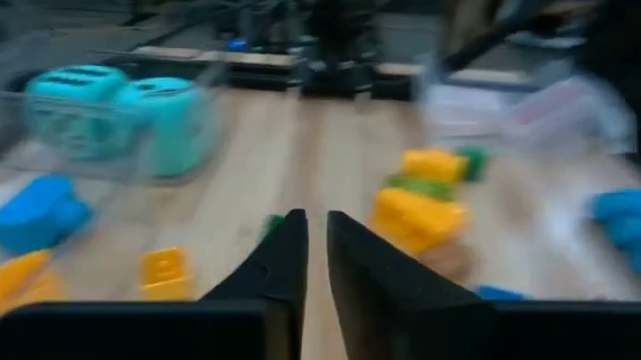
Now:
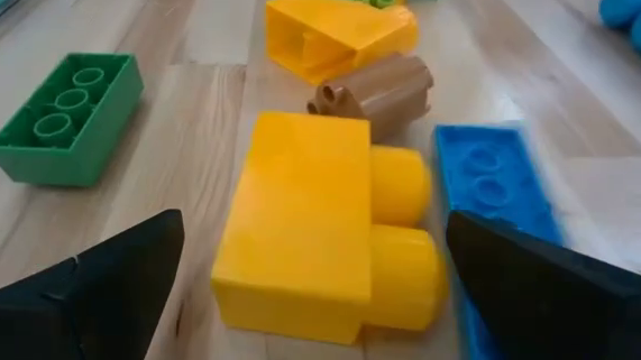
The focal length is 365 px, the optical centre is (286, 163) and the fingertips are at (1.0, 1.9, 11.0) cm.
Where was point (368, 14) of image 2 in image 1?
[436, 209]
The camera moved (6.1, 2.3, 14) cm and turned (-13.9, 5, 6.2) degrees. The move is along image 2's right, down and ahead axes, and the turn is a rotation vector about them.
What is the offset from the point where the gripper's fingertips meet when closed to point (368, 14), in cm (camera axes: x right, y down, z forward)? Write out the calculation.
Match in image 1: (436, 209)
Lens distortion: small
With the camera's turn undone = (436, 209) rotated by (13.9, -5, -6.2) degrees = (400, 106)
Disparity in y = 106 - 14 = 92 px
Pixels from centre = 106 - 163 = -57 px
Depth = (focal length × move down - pixels from centre × move ahead) / disparity = (365 × 2.3 - (-57) × 14) / 92 = (839.5 - (-798)) / 92 = 1637.5 / 92 = 17.8 cm
Right of the camera = (x - centre x) × depth / focal length = (368 - 286) × 17.8 / 365 = 4.0 cm
Down from the camera = (y - centre y) × depth / focal length = (14 - 163) × 17.8 / 365 = -7.3 cm
Offset = (right, down, depth) - fingertips = (4.0, -7.3, 17.8) - (1.0, 1.9, 11.0) = (3.0, -9.2, 6.8) cm
Would the fingertips close on that exact spot? no
